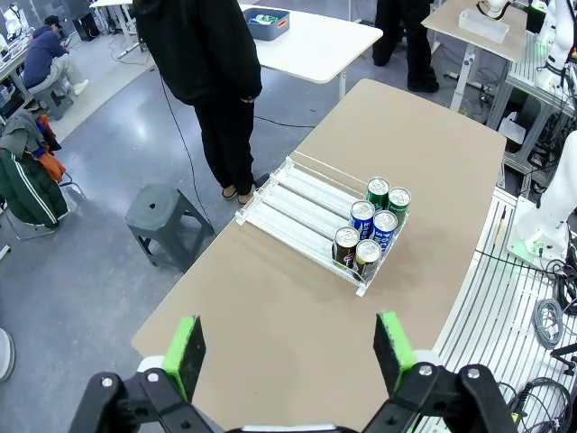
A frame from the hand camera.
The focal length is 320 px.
Width-wise, the black can at pixel (x=347, y=238) comes in at 4.9 cm.
The grey stool at pixel (x=159, y=207) has a depth from the camera of 150.5 cm.
The real-world distance between the grey stool at pixel (x=159, y=207) and the black can at pixel (x=347, y=238) is approximately 114.1 cm.
Relative to the camera, the black can at pixel (x=347, y=238) sits at a depth of 66.1 cm.
